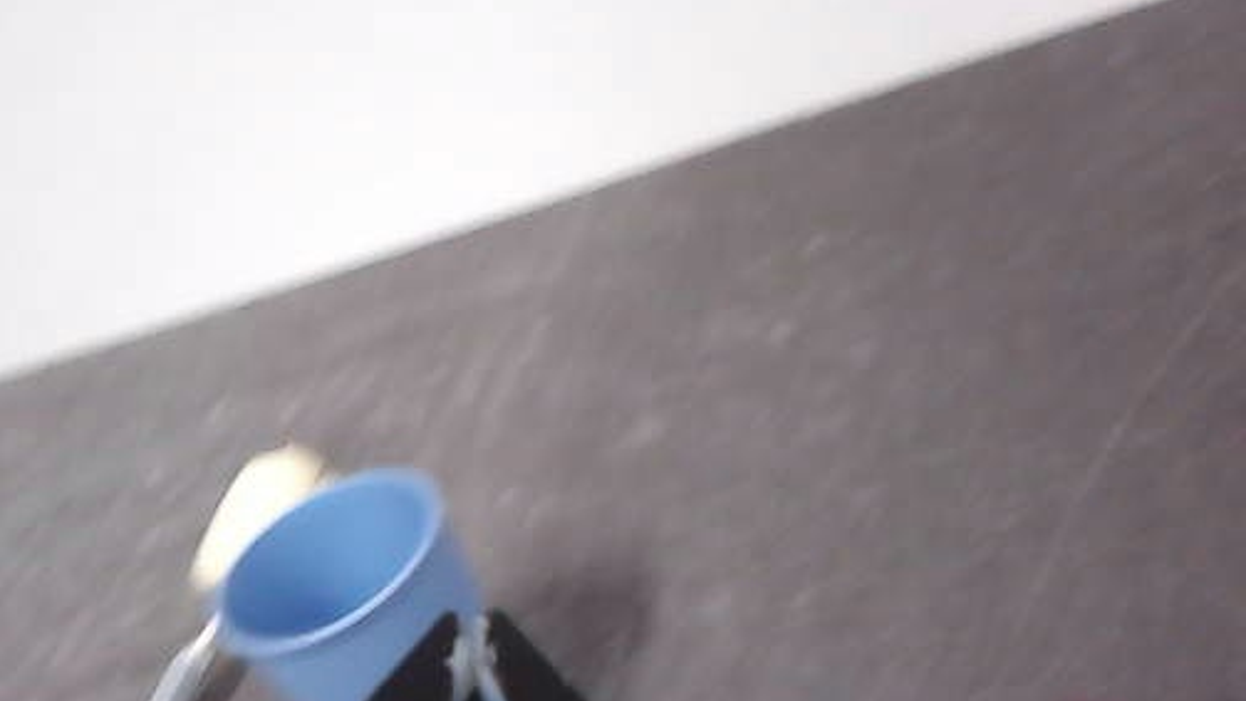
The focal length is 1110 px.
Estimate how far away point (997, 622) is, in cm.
35.9
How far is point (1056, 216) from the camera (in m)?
0.518
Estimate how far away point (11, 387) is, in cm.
103.6
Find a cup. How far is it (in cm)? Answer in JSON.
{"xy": [340, 588], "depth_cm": 40.5}
